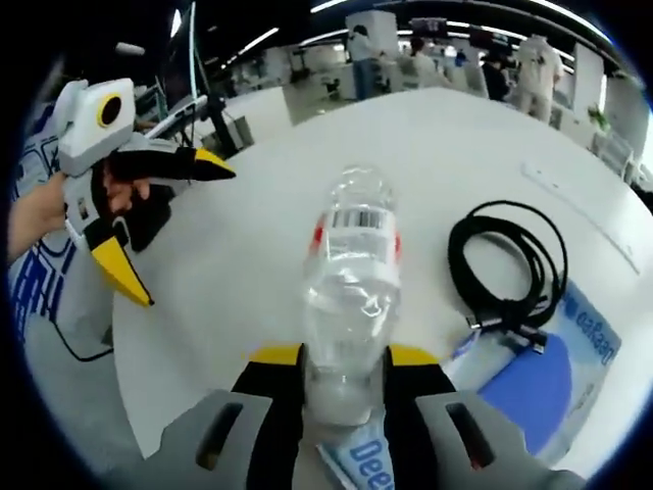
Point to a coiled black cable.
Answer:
(509, 267)

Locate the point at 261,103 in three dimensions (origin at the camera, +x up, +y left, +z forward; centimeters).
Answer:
(118.1, 63.4, 138.1)

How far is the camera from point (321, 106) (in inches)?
132.47

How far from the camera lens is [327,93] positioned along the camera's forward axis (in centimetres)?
373.7

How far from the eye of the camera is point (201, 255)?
0.671ft

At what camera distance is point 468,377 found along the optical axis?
0.309ft

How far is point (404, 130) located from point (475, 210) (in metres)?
0.25

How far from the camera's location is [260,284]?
17.0 centimetres

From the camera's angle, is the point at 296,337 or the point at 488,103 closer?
the point at 296,337

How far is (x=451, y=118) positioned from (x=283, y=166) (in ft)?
1.23

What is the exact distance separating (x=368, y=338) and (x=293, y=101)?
518.7 cm

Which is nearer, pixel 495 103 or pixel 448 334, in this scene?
pixel 448 334

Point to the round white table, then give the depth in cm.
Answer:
(255, 264), 18.4 cm

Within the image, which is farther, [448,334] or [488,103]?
[488,103]

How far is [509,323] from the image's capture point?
9.6 centimetres

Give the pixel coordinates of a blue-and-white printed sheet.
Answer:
(573, 375)

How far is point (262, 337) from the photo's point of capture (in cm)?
14.0

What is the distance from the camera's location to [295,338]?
0.14 metres

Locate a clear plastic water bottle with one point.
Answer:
[349, 296]

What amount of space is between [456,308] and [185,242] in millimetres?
300

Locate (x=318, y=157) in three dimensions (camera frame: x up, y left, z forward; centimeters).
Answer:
(13.4, 3.1, 29.6)
